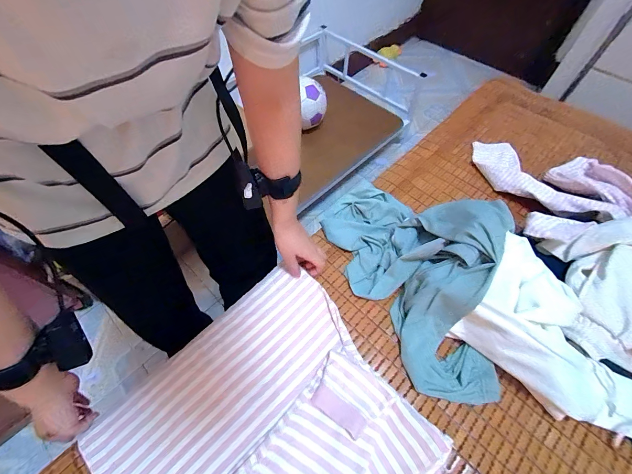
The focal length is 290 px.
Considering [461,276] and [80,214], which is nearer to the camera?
[80,214]

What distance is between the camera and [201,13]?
7.85 inches

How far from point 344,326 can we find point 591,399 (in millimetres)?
376

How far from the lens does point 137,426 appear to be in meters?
0.45

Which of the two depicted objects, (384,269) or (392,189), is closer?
(384,269)

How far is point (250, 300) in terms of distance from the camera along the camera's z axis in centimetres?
54.9

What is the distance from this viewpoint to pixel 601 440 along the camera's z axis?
0.44 meters

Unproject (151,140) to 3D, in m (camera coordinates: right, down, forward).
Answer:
(-0.197, -0.115, 0.349)

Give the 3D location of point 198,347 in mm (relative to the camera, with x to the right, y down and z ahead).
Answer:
(-204, 193, 509)

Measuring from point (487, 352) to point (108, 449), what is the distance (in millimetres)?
589

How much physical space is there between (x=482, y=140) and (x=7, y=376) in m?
1.02

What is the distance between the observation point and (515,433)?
441 millimetres

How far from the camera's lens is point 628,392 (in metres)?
0.45

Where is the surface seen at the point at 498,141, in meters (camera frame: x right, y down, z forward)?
(0.493, -0.257, 0.789)

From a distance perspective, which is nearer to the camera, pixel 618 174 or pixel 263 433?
pixel 263 433

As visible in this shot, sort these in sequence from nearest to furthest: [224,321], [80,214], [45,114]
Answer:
1. [45,114]
2. [80,214]
3. [224,321]

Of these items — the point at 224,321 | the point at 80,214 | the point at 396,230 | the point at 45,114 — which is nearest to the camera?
the point at 45,114

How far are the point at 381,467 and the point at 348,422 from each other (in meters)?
0.07

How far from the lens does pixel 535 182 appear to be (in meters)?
0.66

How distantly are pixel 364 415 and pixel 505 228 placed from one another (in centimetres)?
36.6

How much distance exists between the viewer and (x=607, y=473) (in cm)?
42.0

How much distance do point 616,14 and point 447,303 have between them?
4.481ft

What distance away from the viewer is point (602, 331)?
44.7 centimetres
